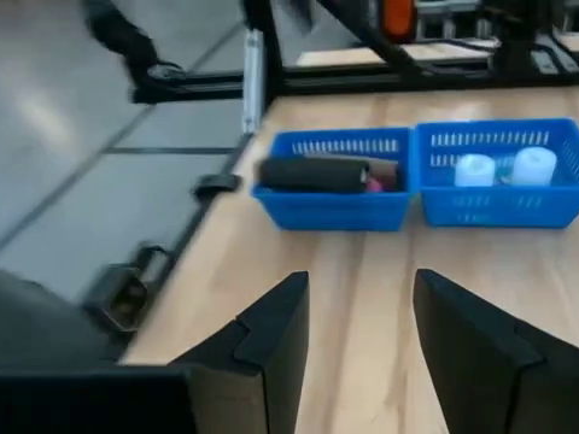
Q: How far does the spot at pixel <105, 211> sit from the pink tube located at <378, 185> in millimeters?
A: 1927 mm
Q: Estimate the true distance between the spot at pixel <291, 213> and the spot at pixel <503, 117>. I need it in millimeters.
A: 316 mm
Q: What's the camera depth reading for the spot at pixel <105, 211> in millimeters?
A: 2020 mm
